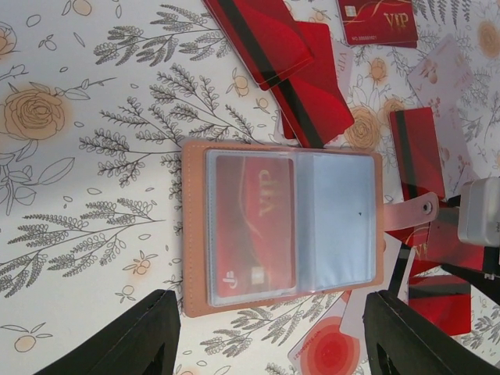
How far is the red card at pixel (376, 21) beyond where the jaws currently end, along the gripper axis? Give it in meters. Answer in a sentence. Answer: Along the tool axis, the red card at pixel (376, 21) sits beyond the tool tip by 0.245 meters.
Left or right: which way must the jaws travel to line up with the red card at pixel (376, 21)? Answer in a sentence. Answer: For alignment with the red card at pixel (376, 21), the direction of travel is right.
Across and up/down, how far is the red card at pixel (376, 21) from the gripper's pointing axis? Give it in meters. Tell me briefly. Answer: Move the gripper 0.088 meters right and 0.078 meters up.
